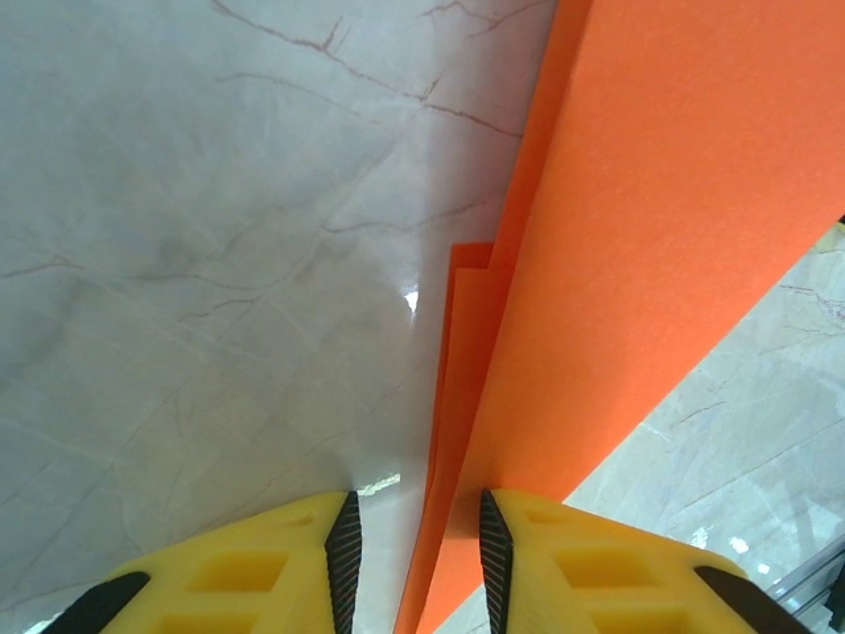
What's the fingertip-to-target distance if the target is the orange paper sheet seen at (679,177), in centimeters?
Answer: It's 7.3 cm.
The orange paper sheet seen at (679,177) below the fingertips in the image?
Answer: No.
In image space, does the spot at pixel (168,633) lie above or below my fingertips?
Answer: In the photo, the spot at pixel (168,633) is below the fingertips.
